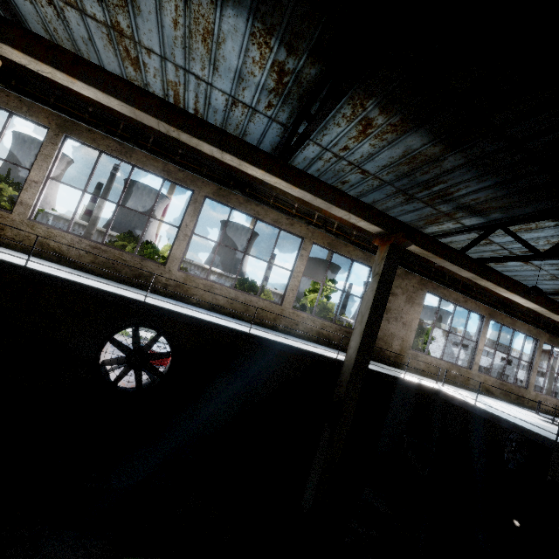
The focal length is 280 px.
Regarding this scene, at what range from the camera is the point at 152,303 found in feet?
21.1

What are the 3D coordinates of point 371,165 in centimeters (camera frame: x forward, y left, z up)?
(799, -263, 326)

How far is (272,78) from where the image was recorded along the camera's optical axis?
6.12 metres

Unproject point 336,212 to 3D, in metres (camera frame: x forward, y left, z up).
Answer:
(7.54, -1.54, 1.80)

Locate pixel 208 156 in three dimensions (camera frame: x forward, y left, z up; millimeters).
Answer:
(9148, 2330, 4017)

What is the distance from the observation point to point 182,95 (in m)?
7.65

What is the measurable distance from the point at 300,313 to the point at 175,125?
6.87m

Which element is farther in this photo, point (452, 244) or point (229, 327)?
point (452, 244)

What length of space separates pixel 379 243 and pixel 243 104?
5.27 metres

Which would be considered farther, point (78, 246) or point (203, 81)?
point (78, 246)

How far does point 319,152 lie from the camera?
8.17m

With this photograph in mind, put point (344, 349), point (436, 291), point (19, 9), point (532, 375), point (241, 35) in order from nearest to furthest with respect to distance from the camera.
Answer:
point (241, 35), point (19, 9), point (344, 349), point (436, 291), point (532, 375)

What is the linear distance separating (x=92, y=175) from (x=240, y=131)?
179 inches

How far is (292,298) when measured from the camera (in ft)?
33.1

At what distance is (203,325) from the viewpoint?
683cm

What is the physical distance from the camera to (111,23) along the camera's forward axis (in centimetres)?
607

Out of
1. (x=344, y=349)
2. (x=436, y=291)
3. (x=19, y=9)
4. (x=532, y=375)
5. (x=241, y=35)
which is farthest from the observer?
(x=532, y=375)

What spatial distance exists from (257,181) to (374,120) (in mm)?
4424

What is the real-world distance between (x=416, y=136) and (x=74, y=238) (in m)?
9.39

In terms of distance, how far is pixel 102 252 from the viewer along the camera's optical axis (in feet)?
27.0

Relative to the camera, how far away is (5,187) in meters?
21.3

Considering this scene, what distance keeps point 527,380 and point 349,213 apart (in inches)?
572

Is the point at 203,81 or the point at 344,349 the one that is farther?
the point at 344,349
